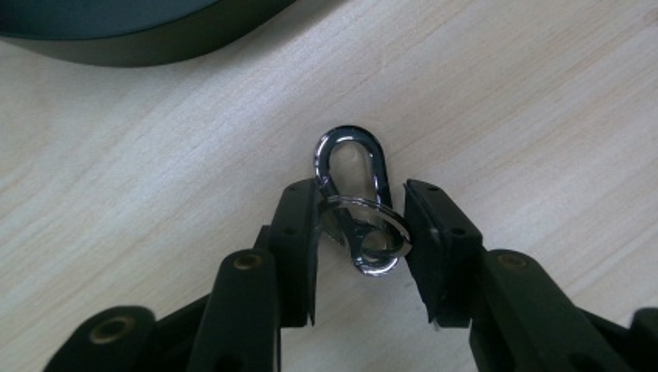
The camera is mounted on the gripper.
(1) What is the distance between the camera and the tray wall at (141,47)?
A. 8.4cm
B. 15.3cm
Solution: A
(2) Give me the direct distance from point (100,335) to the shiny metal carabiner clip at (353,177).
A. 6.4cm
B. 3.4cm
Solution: A
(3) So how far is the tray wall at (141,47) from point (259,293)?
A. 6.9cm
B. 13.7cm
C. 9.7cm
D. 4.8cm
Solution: A
